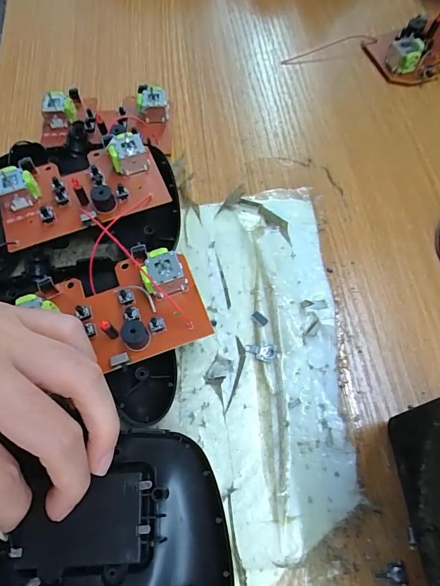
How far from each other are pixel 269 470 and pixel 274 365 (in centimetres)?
5.1

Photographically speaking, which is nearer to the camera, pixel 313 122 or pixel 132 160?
pixel 132 160

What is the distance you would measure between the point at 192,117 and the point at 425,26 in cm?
18.5

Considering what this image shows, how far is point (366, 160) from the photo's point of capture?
24.7 centimetres

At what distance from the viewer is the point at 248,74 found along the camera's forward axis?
0.29 m

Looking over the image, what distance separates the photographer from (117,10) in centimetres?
33.3

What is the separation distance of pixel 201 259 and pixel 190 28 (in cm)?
20.9

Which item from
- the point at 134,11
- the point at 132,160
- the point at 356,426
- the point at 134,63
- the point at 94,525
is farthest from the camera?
the point at 134,11

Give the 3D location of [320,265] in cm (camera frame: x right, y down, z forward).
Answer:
(5.8, -1.4, 21.1)

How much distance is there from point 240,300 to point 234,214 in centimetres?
5.9

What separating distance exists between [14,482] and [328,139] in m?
0.26

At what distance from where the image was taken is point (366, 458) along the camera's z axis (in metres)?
0.16

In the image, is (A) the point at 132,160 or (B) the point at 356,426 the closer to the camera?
(B) the point at 356,426

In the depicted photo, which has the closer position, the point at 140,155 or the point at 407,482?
the point at 407,482

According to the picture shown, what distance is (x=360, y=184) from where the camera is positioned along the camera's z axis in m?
0.24

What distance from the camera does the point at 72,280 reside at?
0.616ft

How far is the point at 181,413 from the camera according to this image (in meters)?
0.17

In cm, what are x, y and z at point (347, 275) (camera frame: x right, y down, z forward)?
(7.3, -0.9, 21.0)

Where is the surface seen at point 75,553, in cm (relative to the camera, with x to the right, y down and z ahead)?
(-6.0, 10.8, 13.5)

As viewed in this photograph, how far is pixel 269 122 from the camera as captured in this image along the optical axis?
10.55 inches

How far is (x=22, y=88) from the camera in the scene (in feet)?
0.96

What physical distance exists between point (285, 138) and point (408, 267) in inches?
4.75

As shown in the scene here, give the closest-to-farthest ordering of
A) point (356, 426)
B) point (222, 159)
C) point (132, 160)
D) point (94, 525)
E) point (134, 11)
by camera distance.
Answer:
point (94, 525) < point (356, 426) < point (132, 160) < point (222, 159) < point (134, 11)
